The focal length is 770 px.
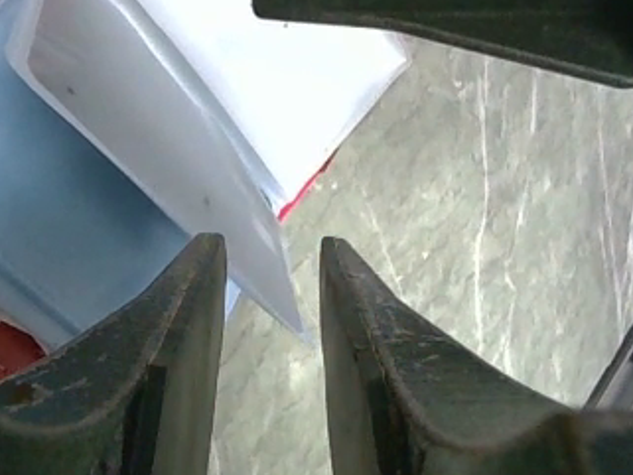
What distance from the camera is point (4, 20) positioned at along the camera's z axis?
15.2 centimetres

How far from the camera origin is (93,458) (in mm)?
62

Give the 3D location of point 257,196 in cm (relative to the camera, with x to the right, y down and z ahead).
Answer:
(-1.6, -1.1, 20.2)

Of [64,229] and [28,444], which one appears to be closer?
[28,444]

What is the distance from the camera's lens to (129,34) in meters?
0.18

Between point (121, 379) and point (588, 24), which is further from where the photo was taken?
point (588, 24)

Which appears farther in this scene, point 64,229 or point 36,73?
point 64,229

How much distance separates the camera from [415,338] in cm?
9.9

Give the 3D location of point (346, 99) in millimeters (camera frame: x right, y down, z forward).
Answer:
(8, -40, 223)

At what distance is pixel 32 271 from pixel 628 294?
359 mm

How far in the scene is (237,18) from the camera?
0.19m

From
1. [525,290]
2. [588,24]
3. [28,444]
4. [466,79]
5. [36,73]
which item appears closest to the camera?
[28,444]

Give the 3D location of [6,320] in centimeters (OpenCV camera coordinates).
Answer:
(-6.5, 1.7, 16.0)

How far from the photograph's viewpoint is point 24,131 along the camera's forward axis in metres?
0.15

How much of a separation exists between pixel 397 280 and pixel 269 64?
4.03 inches

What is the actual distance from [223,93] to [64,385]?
12.9cm

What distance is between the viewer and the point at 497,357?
327 mm

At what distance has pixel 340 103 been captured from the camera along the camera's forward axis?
22.2 cm

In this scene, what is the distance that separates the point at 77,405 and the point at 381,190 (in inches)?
7.92

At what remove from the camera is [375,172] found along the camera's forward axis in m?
0.26

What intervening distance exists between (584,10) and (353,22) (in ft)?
0.15

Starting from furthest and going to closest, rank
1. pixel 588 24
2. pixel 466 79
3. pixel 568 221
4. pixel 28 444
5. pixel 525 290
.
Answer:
pixel 568 221 > pixel 525 290 > pixel 466 79 > pixel 588 24 > pixel 28 444

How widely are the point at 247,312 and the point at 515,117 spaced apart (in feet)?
0.58
